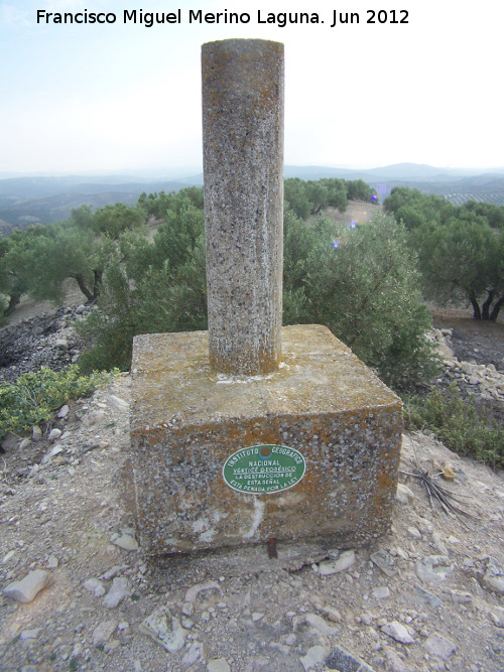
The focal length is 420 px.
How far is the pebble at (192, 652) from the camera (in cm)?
276.0
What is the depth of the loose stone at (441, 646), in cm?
283.4
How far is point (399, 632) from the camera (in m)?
2.91
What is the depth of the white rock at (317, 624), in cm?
294.3
